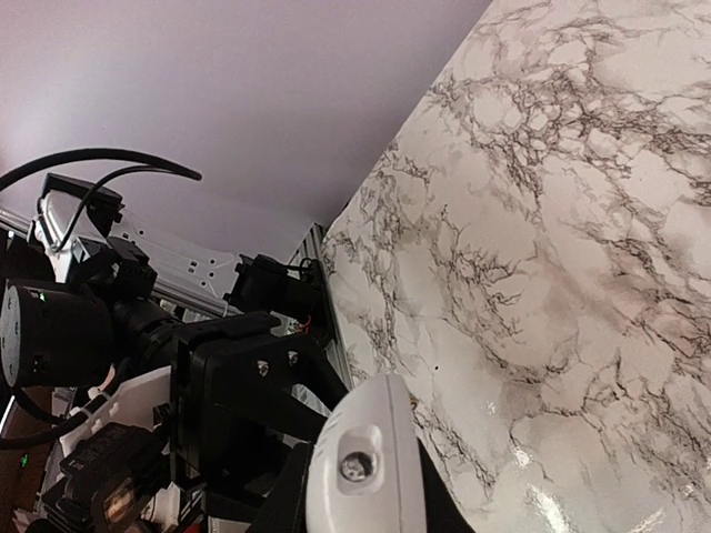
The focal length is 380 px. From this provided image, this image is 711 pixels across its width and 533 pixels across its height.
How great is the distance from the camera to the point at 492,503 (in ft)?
0.763

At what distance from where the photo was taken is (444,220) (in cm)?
42.6

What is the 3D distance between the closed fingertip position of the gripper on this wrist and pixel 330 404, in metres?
0.078

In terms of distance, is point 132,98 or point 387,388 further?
point 132,98

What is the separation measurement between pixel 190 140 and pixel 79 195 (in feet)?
0.961

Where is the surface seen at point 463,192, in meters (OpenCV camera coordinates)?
(0.132, -0.081, 0.415)

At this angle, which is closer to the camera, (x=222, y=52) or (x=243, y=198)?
(x=222, y=52)

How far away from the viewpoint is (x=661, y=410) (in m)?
0.163

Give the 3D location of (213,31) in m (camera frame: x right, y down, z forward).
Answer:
(-0.225, -0.393, 0.540)

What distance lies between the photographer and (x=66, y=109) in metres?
0.546

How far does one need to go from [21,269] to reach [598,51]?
1.158m

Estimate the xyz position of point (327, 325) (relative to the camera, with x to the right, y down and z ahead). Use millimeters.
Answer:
(-29, 91, 559)

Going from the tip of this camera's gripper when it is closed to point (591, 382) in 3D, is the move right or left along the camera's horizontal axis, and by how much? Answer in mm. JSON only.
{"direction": "right", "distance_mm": 162}

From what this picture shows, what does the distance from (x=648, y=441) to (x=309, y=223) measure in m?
0.699

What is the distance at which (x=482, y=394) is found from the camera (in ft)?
0.947

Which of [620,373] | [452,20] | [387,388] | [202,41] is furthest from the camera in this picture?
[452,20]

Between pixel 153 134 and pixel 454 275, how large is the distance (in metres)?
0.580

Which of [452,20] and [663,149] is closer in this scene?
[663,149]

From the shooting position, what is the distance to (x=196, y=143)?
646 mm

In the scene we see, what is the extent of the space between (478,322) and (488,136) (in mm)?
224

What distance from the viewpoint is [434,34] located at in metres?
0.602

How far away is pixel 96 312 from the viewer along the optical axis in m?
0.183

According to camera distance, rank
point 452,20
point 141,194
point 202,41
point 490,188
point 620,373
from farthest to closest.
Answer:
point 141,194 → point 452,20 → point 202,41 → point 490,188 → point 620,373

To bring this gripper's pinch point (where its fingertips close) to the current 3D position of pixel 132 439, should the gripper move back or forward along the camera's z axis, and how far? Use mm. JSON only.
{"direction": "forward", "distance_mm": 31}

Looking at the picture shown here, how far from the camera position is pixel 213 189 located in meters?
0.704

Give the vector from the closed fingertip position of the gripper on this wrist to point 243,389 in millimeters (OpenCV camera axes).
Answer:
(-43, -2, 49)

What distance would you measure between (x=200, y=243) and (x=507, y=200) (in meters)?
0.625
